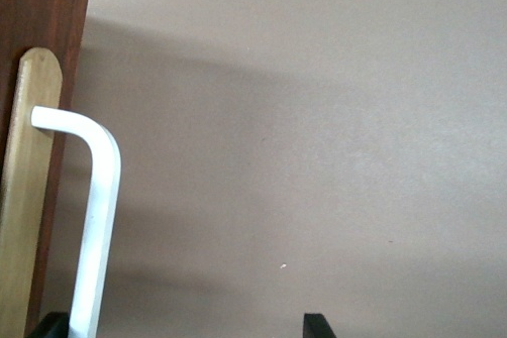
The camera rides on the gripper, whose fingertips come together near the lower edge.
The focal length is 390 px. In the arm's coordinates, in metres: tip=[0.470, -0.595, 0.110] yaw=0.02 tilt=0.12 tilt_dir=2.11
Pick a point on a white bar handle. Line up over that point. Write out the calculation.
White bar handle: at (48, 118)
Spot straight below the gripper: (208, 273)
Error right in the picture ≈ -0.046 m
Error up in the picture ≈ 0.087 m
Picture right, in the arm's axes = (cos(yaw), sin(yaw)) = (cos(0.02), sin(0.02)) = (1.000, 0.020)
Picture up, in the arm's axes = (-sin(yaw), cos(yaw)) = (-0.020, 1.000)
Move = error right * picture right + error up * picture up = -0.046 * (1.000, 0.020) + 0.087 * (-0.020, 1.000) = (-0.048, 0.086) m
New position = tip + move = (0.470, -0.595) + (-0.048, 0.086) = (0.422, -0.509) m
Length of the move = sqrt((-0.048)^2 + 0.086^2) = 0.098 m
Lined up before moving (within 0.02 m)? 0.098 >= 0.02, so no
